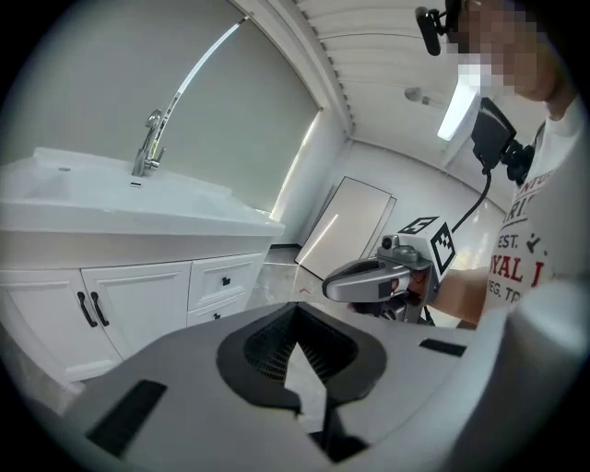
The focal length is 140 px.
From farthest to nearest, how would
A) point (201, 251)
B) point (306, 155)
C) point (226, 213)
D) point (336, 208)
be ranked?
point (336, 208) > point (306, 155) > point (226, 213) > point (201, 251)

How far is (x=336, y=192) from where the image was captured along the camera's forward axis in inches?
98.24

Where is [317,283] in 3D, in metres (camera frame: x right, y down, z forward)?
(0.334, 0.734, 2.054)

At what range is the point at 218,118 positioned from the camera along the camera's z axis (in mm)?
1030

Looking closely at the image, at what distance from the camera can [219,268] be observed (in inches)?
17.54

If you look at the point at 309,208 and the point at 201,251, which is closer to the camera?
the point at 201,251

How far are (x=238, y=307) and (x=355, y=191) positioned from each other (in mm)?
2495

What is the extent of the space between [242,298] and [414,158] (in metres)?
3.580

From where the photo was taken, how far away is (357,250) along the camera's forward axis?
6.941ft

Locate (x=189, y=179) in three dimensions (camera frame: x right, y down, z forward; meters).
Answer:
(-0.556, -0.296, 0.596)

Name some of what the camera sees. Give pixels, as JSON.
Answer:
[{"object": "chrome faucet", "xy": [147, 144]}]

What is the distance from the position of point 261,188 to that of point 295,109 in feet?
4.337

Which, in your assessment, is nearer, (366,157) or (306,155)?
(306,155)

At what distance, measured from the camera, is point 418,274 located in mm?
138

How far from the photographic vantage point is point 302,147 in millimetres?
2161

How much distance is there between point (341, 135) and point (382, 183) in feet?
4.384

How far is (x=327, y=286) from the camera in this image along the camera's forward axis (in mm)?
157

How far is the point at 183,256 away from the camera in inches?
12.78
